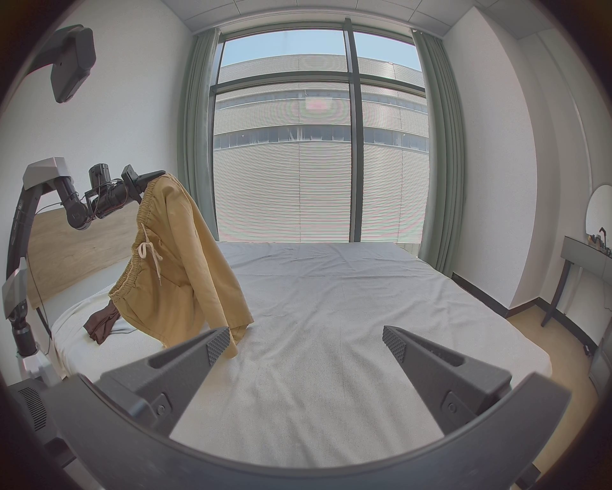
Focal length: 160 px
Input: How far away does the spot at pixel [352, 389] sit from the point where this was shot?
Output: 278 mm
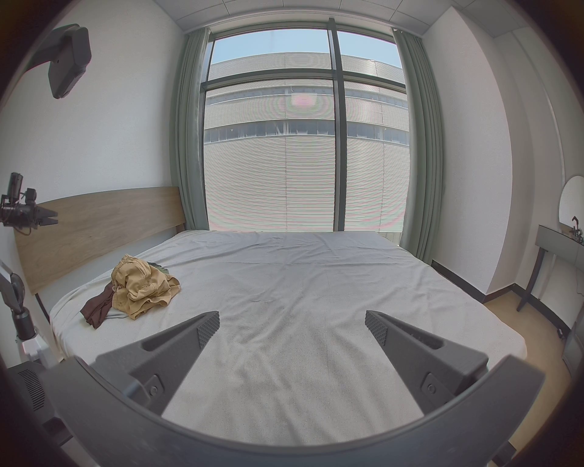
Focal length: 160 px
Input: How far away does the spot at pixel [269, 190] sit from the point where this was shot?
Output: 1534 mm
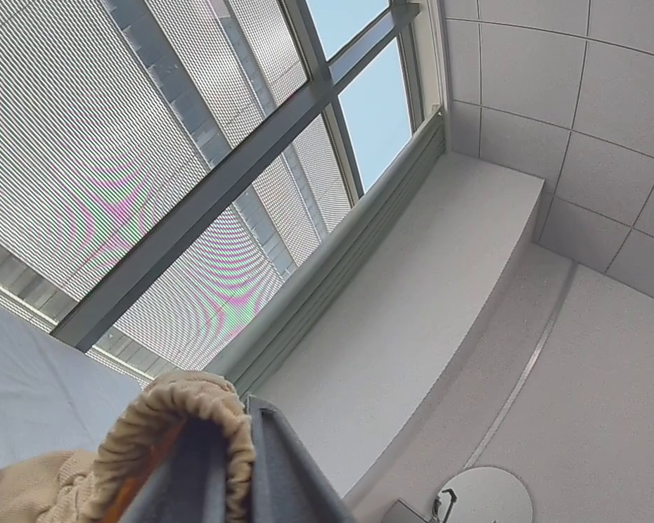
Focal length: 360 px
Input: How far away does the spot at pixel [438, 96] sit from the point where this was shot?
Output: 2454 mm
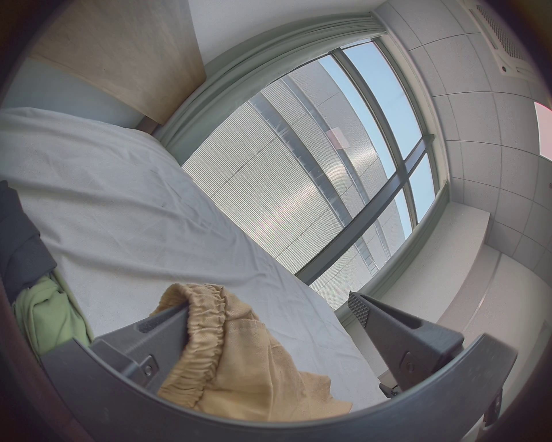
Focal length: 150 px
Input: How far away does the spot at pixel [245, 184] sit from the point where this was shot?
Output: 1011 mm
